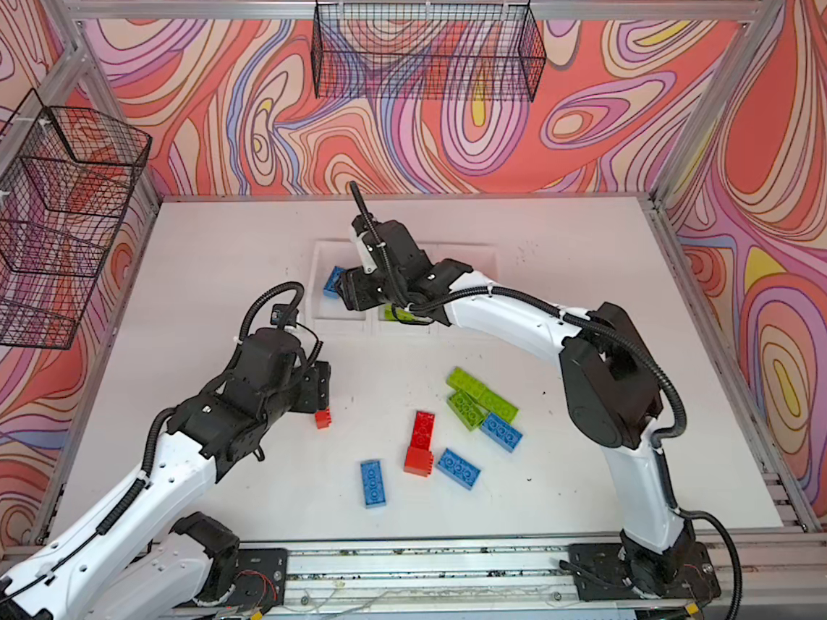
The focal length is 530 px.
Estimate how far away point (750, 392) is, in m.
0.985
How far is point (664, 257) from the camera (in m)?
1.148
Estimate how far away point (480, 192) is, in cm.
128.3
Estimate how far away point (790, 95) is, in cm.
87.6
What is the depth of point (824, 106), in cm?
81.3
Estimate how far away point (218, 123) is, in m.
1.126
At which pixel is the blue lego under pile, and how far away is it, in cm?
(498, 430), 87.1 cm
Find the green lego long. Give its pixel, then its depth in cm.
(488, 400), 92.0 cm
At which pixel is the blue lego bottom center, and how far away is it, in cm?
(465, 473), 82.4 cm
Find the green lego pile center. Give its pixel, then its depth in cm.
(470, 414), 88.8 cm
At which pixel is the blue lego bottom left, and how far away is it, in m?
(374, 482), 0.813 m
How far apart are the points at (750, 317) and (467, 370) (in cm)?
53.5
